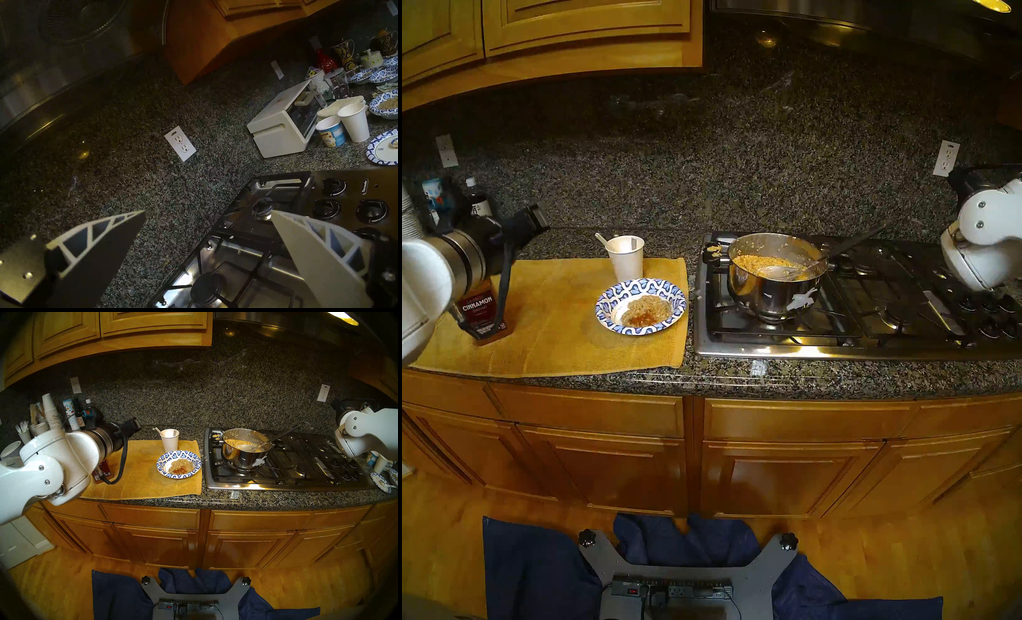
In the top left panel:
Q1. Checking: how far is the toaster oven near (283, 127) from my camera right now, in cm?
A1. 68.4 cm, roughly.

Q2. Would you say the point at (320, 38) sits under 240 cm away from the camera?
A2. Yes

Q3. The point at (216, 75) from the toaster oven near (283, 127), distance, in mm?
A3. The distance is about 355 mm.

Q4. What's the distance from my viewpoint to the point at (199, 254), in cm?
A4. Its depth is about 51.5 cm.

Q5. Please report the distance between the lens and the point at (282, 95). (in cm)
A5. Depth: 88.8 cm.

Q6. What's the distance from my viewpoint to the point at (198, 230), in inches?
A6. Estimated at 24.6 in.

